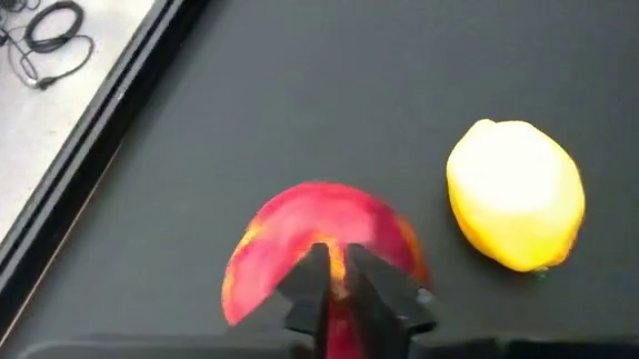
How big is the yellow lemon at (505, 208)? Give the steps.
Physical size: about 5.3 cm
Opposite edges: (478, 249), (552, 139)
Size in the image = sqrt((552 - 478)^2 + (249 - 139)^2) = 133 px
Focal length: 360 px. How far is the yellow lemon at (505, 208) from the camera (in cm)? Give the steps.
Depth = focal length * physical size / size in the image = 360 * 5.3 / 133 = 14.3 cm
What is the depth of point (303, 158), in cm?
21.3
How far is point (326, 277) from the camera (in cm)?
8.3
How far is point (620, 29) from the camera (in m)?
0.188
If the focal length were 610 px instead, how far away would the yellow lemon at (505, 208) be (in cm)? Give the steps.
Depth = focal length * physical size / size in the image = 610 * 5.3 / 133 = 24.3 cm
